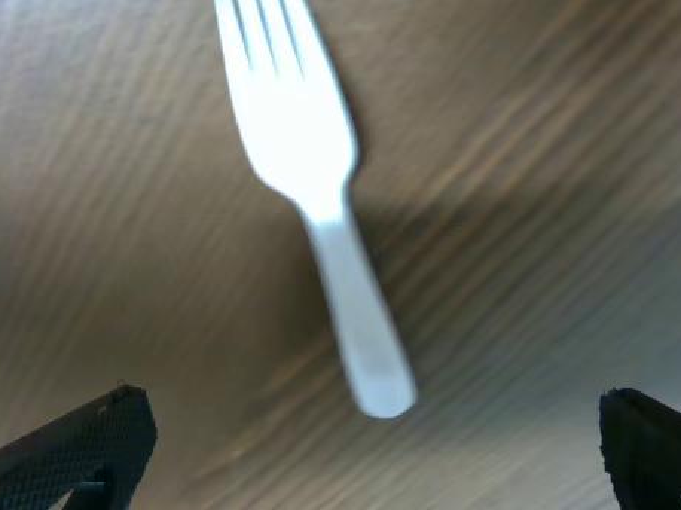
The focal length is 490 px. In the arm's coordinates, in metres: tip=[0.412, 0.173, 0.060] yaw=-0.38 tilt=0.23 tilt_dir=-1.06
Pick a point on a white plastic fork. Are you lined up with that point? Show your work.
White plastic fork: at (296, 130)
Where the gripper would land: (329, 228)
Error right in the picture ≈ -0.008 m
Error up in the picture ≈ 0.033 m
Picture right, in the arm's axes = (cos(yaw), sin(yaw)) = (cos(-0.38), sin(-0.38)) = (0.929, -0.371)
Picture up, in the arm's axes = (-sin(yaw), cos(yaw)) = (0.371, 0.929)
Move = error right · picture right + error up · picture up = -0.008 · (0.929, -0.371) + 0.033 · (0.371, 0.929) = (0.005, 0.034) m
Target = tip + move = (0.412, 0.173) + (0.005, 0.034) = (0.417, 0.207) m
Distance to move = √(0.005² + 0.034²) = 0.034 m
Lined up (within 0.02 m)? 0.034 ≥ 0.02, so no
